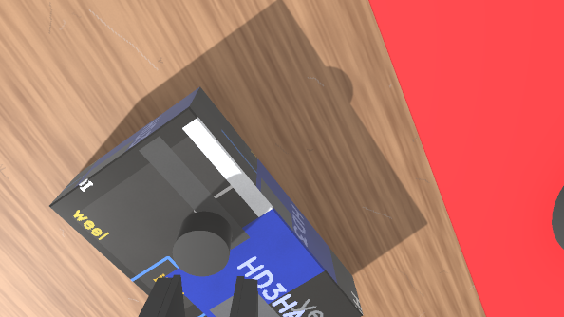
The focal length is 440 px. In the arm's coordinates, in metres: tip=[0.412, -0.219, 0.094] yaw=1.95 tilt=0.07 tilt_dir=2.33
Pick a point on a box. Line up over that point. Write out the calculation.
Box: at (230, 185)
Where the gripper would land: (230, 180)
Gap right in the image: about 0.000 m
Gap up in the image: about -0.003 m
Image right, in the arm's axes = (cos(yaw), sin(yaw)) = (cos(1.95), sin(1.95)) = (-0.370, 0.929)
Image up, in the arm's axes = (-sin(yaw), cos(yaw)) = (-0.929, -0.370)
Move = gap right * image right + gap up * image up = 0.000 * (-0.370, 0.929) + (-0.003) * (-0.929, -0.370) = (0.003, 0.001) m
Target = tip + move = (0.412, -0.219) + (0.003, 0.001) = (0.415, -0.218) m
Length of the move = sqrt(0.003^2 + 0.001^2) = 0.003 m
Already lined up (within 0.02 m)? 0.003 < 0.02, so yes
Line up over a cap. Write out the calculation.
Cap: at (202, 244)
Where the gripper would land: (230, 180)
Gap right in the image: about -0.012 m
Gap up in the image: about -0.025 m
Image right, in the arm's axes = (cos(yaw), sin(yaw)) = (cos(1.95), sin(1.95)) = (-0.370, 0.929)
Image up, in the arm's axes = (-sin(yaw), cos(yaw)) = (-0.929, -0.370)
Move = gap right * image right + gap up * image up = -0.012 * (-0.370, 0.929) + (-0.025) * (-0.929, -0.370) = (0.028, -0.002) m
Target = tip + move = (0.412, -0.219) + (0.028, -0.002) = (0.440, -0.221) m
Length of the move = sqrt(0.028^2 + (-0.002)^2) = 0.028 m
Already lined up (within 0.02 m)? 0.028 >= 0.02, so no
